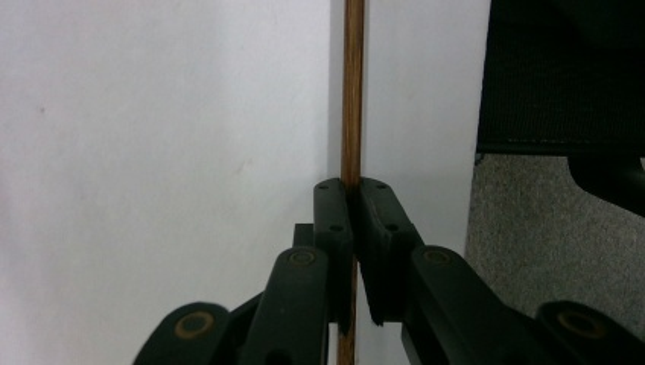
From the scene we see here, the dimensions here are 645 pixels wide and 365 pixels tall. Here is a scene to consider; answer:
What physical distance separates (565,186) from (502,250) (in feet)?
0.731

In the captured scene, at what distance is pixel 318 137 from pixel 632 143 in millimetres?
254

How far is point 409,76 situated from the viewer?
0.333 ft

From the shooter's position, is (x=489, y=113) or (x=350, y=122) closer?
(x=350, y=122)

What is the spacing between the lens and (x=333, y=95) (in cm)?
10.2

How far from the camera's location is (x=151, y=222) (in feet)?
0.368

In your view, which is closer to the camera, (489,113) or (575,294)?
(489,113)

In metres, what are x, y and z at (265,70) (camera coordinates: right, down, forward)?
(-0.017, -0.034, 0.100)

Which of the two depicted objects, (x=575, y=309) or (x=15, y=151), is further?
(x=15, y=151)

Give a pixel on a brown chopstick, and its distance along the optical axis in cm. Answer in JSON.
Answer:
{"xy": [352, 92], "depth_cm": 10.2}

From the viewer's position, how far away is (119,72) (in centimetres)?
9.9

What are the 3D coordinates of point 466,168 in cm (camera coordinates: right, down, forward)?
(4.8, -0.5, 10.9)

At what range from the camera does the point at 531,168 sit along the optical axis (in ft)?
2.683

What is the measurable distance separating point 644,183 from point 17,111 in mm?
387

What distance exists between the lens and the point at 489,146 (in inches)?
9.08

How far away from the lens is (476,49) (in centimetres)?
10.0

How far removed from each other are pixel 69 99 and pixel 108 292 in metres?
0.068

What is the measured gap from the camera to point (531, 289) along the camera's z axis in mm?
904
